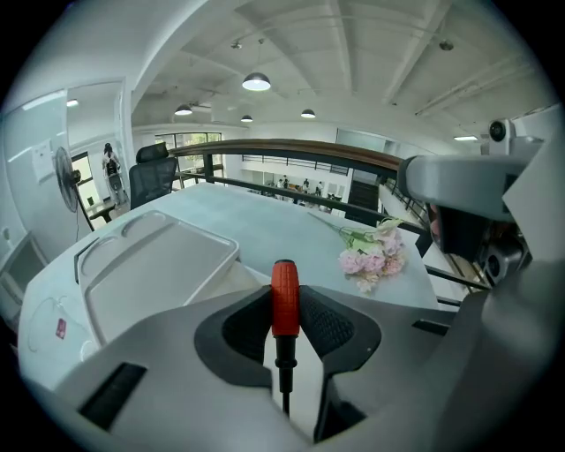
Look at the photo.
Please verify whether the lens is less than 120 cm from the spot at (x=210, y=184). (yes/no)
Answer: yes
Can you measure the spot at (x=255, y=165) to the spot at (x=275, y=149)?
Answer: Measured point to point, the spot at (x=255, y=165) and the spot at (x=275, y=149) are 613.0 cm apart.
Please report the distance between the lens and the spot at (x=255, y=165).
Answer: The distance between the camera and the spot at (x=255, y=165) comes out to 597.9 cm.
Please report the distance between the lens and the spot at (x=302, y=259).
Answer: The range from the camera to the spot at (x=302, y=259) is 26.3 cm.
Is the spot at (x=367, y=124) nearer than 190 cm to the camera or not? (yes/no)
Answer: no
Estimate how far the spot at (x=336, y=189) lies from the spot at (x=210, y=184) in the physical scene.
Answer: In the real scene, the spot at (x=210, y=184) and the spot at (x=336, y=189) are separated by 543.7 cm, point to point.
